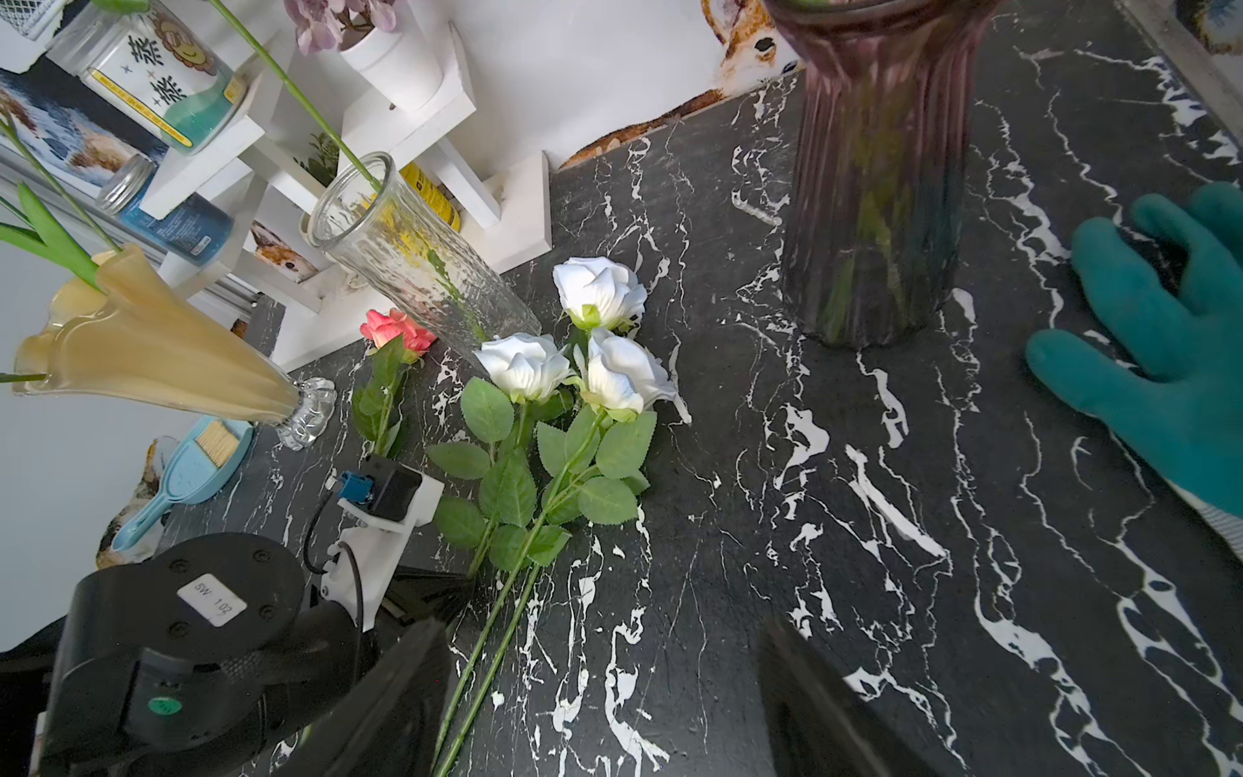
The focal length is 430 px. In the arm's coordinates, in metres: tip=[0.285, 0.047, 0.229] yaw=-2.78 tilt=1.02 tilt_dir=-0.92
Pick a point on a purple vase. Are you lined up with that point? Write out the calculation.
Purple vase: at (869, 260)
Where the gripper would land if lowered vertically: (752, 646)
Gap right in the picture ≈ 0.102 m
Gap up in the picture ≈ 0.176 m
Picture right, in the arm's axes = (cos(yaw), sin(yaw)) = (cos(-2.78), sin(-2.78)) = (-0.935, -0.354)
Picture up, in the arm's axes = (-sin(yaw), cos(yaw)) = (0.354, -0.935)
Move = gap right × picture right + gap up × picture up = 0.102 × (-0.935, -0.354) + 0.176 × (0.354, -0.935) = (-0.033, -0.201) m
New position = tip + move = (0.285, 0.047) + (-0.033, -0.201) = (0.252, -0.154) m
Distance to move = √((-0.033)² + (-0.201)²) = 0.204 m
Lined up (within 0.02 m)? 0.204 ≥ 0.02, so no
